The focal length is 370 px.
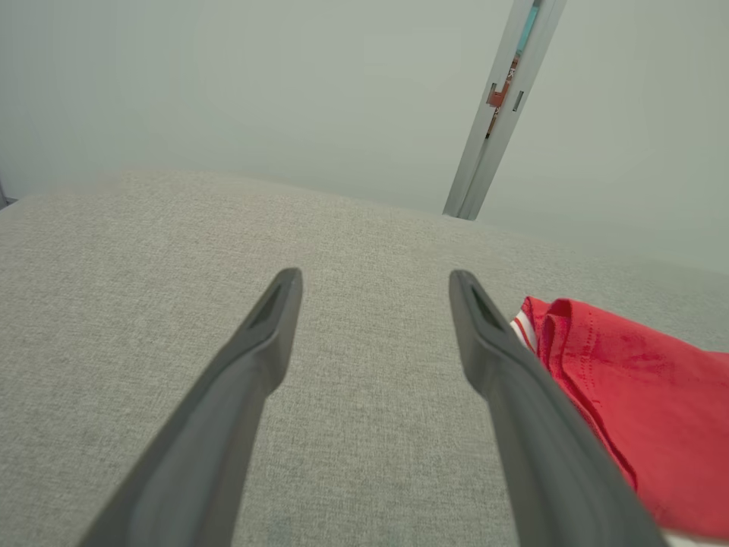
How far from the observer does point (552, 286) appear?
348 millimetres

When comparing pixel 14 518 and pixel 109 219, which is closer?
pixel 14 518

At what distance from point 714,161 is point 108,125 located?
1.184 m

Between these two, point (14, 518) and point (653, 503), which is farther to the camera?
point (653, 503)

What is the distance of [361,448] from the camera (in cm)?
19.3

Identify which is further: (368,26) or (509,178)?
(509,178)

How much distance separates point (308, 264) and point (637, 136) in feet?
2.325

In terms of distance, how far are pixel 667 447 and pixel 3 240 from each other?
0.470 m

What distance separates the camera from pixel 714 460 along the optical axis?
0.193 metres

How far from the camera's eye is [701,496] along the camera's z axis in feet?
0.575

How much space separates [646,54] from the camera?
0.589 metres

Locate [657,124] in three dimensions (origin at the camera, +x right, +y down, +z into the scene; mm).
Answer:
(540, -274, 653)

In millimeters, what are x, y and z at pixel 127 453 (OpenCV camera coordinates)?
(-112, 85, 172)

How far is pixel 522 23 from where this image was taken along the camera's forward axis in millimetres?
575

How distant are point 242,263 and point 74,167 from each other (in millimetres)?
717

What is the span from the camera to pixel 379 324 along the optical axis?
10.34 inches

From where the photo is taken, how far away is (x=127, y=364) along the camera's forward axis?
206 mm
